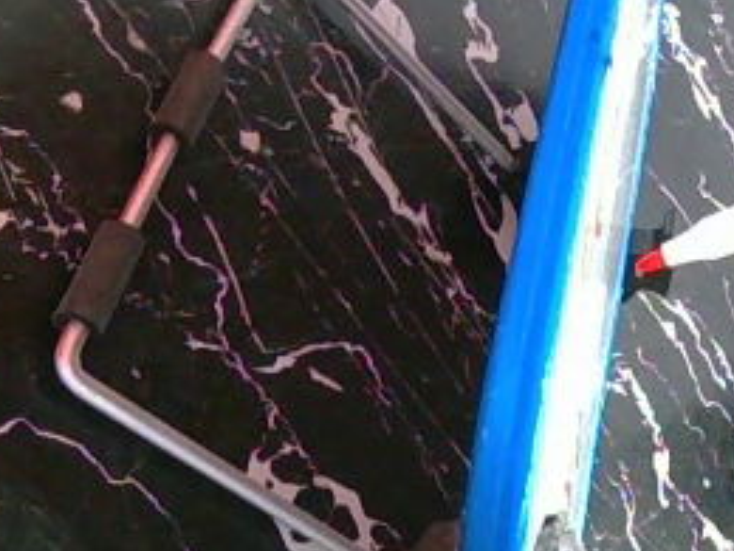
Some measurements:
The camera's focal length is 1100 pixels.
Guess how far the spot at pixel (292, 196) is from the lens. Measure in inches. It's about 11.7 in away.
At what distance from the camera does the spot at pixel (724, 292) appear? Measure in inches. Around 17.8 in.
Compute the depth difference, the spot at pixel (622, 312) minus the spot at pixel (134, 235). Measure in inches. 5.5 in, approximately.
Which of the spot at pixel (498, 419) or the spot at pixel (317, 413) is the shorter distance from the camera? The spot at pixel (498, 419) is closest.
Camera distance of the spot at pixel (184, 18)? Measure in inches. 11.5 in, roughly.
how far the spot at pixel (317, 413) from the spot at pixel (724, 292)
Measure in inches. The distance is about 9.4 in.
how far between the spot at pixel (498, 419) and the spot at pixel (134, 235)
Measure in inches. 6.4 in or so.
